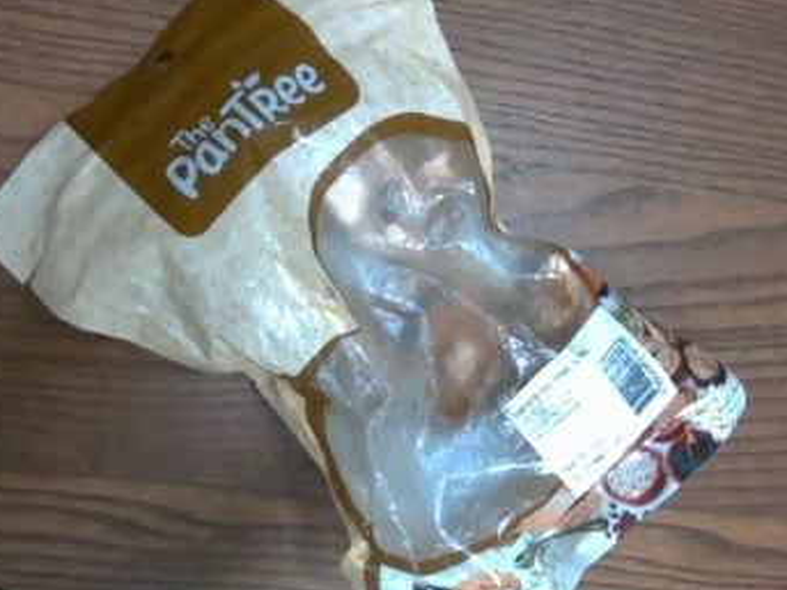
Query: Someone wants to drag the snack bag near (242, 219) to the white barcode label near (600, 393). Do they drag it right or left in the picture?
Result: right
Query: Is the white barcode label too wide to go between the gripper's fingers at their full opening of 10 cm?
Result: nope
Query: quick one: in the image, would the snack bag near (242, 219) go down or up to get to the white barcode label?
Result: down
